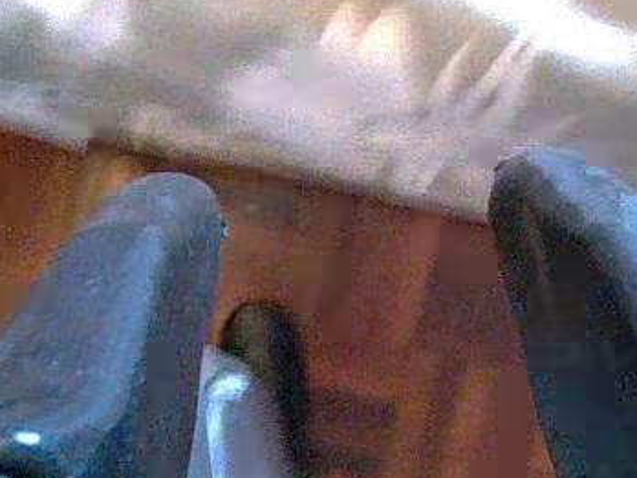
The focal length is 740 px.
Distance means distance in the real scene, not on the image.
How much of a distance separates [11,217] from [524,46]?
1.750 feet

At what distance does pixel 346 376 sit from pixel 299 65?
16.41 inches

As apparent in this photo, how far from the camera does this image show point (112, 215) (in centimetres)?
7.9

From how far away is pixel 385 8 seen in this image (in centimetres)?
29.5

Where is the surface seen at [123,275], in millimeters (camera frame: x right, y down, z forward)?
(-18, 3, 68)

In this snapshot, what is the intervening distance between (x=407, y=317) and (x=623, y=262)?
63.4cm

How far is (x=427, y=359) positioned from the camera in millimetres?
697

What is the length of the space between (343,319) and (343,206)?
0.107 m

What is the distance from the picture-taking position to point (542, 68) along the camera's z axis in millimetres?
293

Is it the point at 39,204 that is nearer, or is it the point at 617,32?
the point at 617,32

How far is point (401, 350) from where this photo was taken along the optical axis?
27.35 inches

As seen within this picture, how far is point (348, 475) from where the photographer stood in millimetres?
692

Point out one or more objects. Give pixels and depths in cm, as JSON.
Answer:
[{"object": "wooden floor", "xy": [388, 363], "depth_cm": 69.4}]

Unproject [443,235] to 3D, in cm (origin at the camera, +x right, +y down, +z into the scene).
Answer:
(11.9, -0.3, 69.6)

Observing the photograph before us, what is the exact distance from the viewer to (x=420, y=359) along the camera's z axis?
696mm

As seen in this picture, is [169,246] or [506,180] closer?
[169,246]

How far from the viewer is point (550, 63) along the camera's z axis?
11.43 inches

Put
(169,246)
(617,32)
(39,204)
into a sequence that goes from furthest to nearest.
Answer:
(39,204), (617,32), (169,246)
